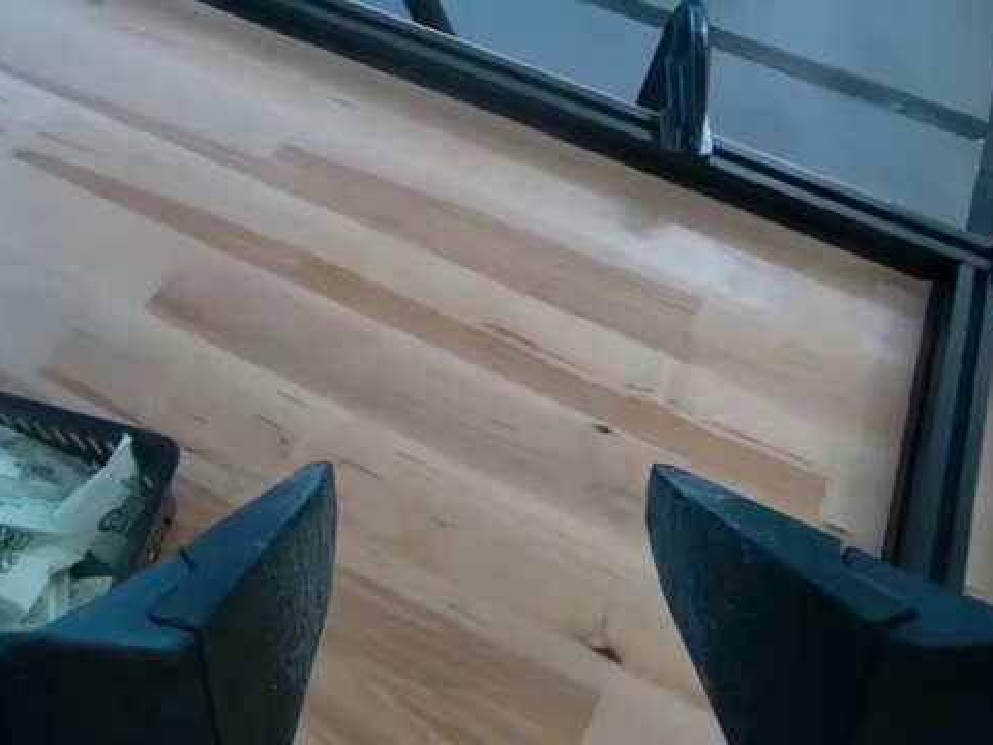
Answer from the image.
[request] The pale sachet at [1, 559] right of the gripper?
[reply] no
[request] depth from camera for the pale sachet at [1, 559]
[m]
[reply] 0.206
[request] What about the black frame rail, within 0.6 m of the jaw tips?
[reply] yes
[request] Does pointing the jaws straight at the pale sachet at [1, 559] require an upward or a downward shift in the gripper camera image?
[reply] down
